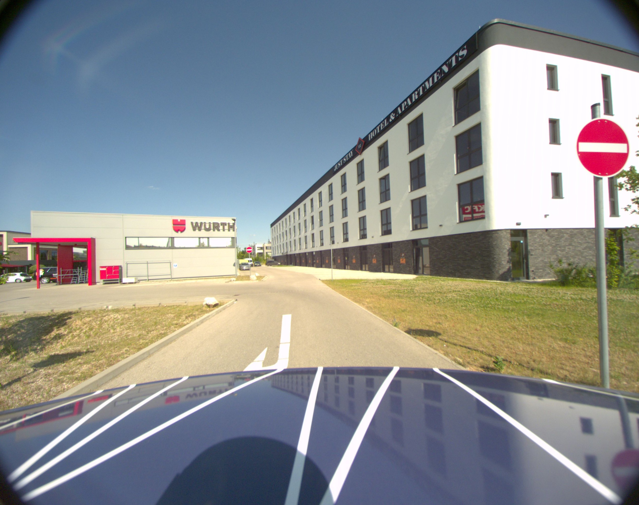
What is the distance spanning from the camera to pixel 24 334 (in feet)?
25.5

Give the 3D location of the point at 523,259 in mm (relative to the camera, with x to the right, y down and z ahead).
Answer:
(11481, 225, 12713)

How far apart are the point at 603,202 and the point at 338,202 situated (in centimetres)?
2296

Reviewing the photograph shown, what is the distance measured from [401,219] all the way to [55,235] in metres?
30.5

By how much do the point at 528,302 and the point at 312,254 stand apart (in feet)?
115

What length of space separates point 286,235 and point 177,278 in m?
38.6

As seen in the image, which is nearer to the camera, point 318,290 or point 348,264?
point 318,290

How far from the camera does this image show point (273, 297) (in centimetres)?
1113

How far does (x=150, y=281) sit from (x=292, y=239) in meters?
33.7

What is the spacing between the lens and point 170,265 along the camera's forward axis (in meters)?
23.0

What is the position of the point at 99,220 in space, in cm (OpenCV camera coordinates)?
(-2068, -324, 2102)

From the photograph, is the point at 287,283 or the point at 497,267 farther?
the point at 287,283

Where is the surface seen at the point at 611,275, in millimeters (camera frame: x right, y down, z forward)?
(10366, 732, 8006)

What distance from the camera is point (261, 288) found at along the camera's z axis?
15.1 meters

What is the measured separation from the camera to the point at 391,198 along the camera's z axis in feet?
67.0

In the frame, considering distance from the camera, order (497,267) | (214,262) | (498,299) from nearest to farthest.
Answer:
1. (498,299)
2. (497,267)
3. (214,262)

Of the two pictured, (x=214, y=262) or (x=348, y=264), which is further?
(x=348, y=264)

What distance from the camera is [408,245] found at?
18630 millimetres

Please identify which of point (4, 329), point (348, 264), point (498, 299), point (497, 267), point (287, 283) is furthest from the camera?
point (348, 264)

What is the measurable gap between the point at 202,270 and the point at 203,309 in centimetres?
1784

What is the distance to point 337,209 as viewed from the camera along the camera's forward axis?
31003mm

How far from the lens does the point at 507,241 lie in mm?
12271

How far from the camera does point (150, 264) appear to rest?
73.4ft
